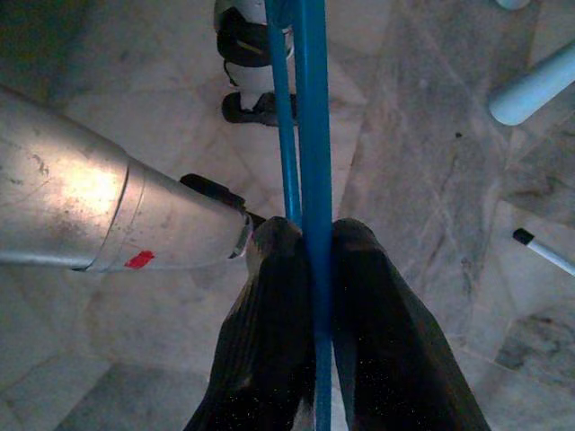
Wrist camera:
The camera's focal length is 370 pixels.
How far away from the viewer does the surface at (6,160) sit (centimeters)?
The depth is 15.7 cm.
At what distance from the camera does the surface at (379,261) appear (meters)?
The depth is 0.072 m.
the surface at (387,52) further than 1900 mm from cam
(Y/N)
N
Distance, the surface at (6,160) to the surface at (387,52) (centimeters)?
About 78.6 cm apart.
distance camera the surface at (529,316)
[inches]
Estimated at 28.1 in.
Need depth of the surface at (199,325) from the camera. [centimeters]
Around 74.7 cm.
